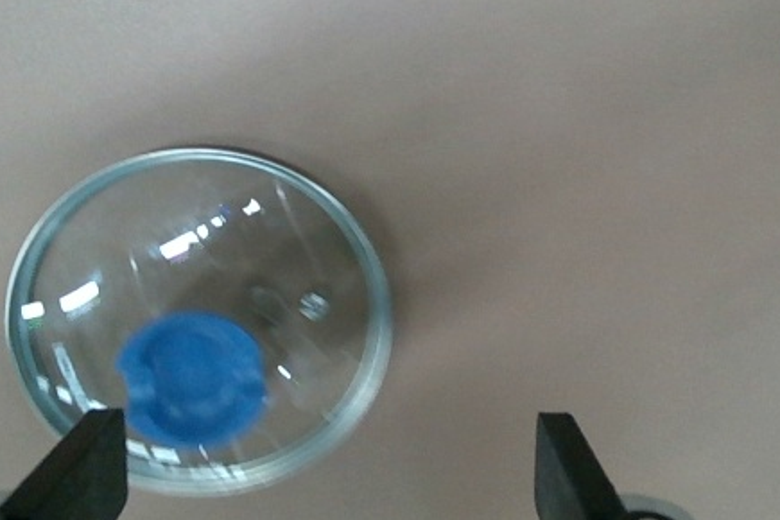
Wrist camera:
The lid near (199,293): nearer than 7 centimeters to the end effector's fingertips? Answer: no
